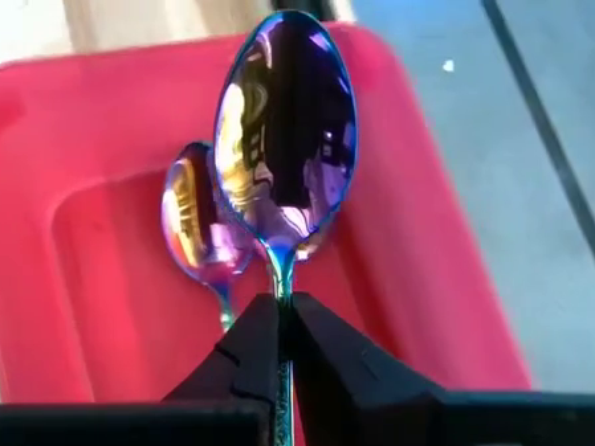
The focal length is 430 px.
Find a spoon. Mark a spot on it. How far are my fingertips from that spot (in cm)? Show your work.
Where the fingertips would meet: pixel (284, 313), depth: about 10.9 cm
Spoon: pixel (285, 125), depth: about 10.4 cm
Ahead = object depth - fingertip depth = 10.4 - 10.9 = -0.5 cm
Right of the fingertips: about 0.0 cm
Down from the fingertips: about -4.6 cm
Total distance = sqrt(ahead^2 + right^2 + down^2) = sqrt((-0.5)^2 + 0.0^2 + (-4.6)^2) = 4.6 cm
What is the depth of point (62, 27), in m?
0.18
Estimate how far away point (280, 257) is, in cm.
10.7
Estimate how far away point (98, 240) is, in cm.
16.4
